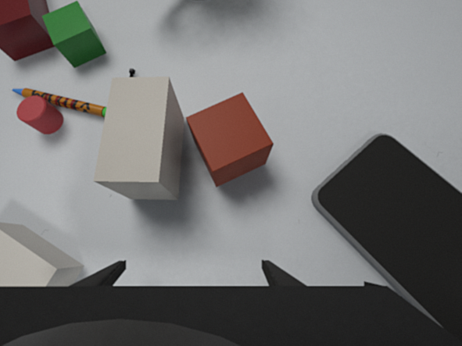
Taken left-right from the claw, the block at 12,12 is located 14.4cm to the left.
The lateral move that lines the hand up with the surface at 375,166 is 11.3cm to the right.
The jaws are nearer to one of the block at 141,139 and the cylinder, namely the block.
In the wrist camera image, the vertical offset of the block at 16,258 from the gripper's pointing line is 0.1cm up.
Looking down the gripper's axis, the fingertips are behind the surface at 313,259 by 2.0cm.
The hand-frame displacement from the fingertips to the pen is 10.4cm to the left, 9.9cm up and 5.9cm forward.
Before approaching the cube at 230,138, the arm must first move 2.0cm to the right and 6.7cm up.
The lateral move that lines the hand up with the block at 16,258 is 9.8cm to the left.
